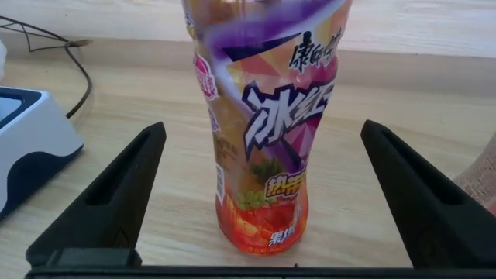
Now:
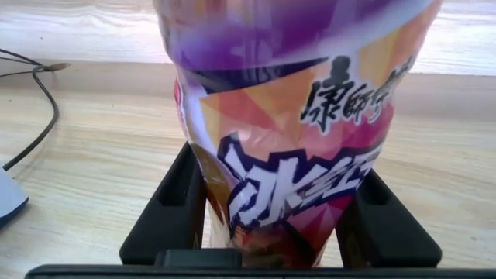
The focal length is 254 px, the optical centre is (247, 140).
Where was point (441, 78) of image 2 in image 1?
[428, 57]
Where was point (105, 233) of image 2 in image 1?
hidden
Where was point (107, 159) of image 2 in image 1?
[139, 119]
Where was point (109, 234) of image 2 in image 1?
hidden
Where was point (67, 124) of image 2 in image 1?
[100, 92]
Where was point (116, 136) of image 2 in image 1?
[144, 101]
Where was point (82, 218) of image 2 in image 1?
hidden
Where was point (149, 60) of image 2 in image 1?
[164, 38]
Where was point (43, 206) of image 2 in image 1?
[95, 151]
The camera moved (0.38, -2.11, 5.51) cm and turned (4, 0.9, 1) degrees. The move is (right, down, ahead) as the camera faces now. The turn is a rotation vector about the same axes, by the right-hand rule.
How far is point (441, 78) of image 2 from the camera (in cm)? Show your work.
In image 1: (428, 57)
Lens distortion: small
Without the rotation = (428, 57) rotated by (-4, -0.9, -1) degrees = (417, 74)
Parallax in x = 417 - 441 = -24 px
Pixels from centre = 417 - 247 = 170 px
Depth = (focal length * move right - pixels from centre * move ahead) / parallax = (254 * 0.38 - 170 * 5.51) / (-24) = (96.52 - 936.7) / (-24) = -840.18 / (-24) = 35.0 cm
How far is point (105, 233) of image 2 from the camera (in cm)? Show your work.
In image 1: hidden, so can't triangulate
Depth ≈ 18.3 cm
